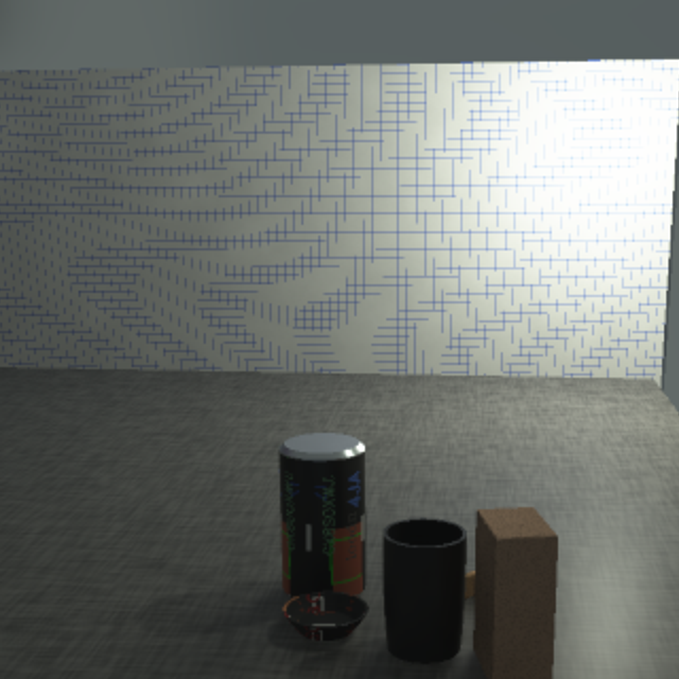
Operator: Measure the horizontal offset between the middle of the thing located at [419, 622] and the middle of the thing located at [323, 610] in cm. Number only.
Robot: 7.6
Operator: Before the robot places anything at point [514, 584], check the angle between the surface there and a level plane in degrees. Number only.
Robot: 90
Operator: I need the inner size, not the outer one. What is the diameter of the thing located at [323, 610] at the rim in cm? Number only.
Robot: 5.8
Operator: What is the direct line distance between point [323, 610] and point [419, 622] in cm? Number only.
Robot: 10.7
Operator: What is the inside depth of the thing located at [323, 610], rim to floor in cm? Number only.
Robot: 1.2
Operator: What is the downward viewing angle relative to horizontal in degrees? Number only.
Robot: 10
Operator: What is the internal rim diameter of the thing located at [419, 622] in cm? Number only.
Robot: 5.2
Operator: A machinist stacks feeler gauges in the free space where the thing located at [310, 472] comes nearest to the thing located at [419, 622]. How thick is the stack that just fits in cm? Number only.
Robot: 6.1
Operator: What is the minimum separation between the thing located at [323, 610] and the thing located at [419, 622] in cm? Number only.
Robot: 1.7
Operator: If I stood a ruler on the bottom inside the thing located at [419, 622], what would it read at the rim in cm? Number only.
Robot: 7.9
